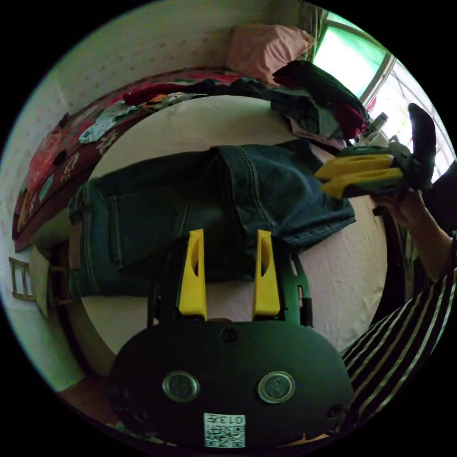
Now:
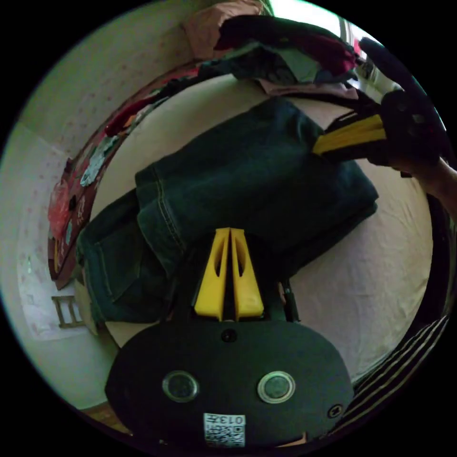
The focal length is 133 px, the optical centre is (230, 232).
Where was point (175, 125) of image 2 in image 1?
[215, 124]
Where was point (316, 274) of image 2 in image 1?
[309, 259]
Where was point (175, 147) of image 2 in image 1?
[215, 142]
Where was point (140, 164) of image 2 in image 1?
[174, 141]
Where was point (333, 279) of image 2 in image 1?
[318, 265]
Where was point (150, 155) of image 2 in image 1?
[187, 138]
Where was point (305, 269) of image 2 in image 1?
[303, 254]
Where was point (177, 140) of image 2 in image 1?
[217, 137]
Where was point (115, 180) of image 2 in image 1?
[137, 145]
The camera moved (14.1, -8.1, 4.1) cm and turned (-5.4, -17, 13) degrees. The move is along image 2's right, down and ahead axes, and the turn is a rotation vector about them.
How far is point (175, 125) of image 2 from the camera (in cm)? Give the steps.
Match in image 1: (215, 124)
Lens distortion: too large to triangulate
Estimated depth ≈ 32.9 cm
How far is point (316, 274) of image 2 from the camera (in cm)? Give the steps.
Match in image 1: (309, 259)
Lens distortion: too large to triangulate
Estimated depth ≈ 18.5 cm
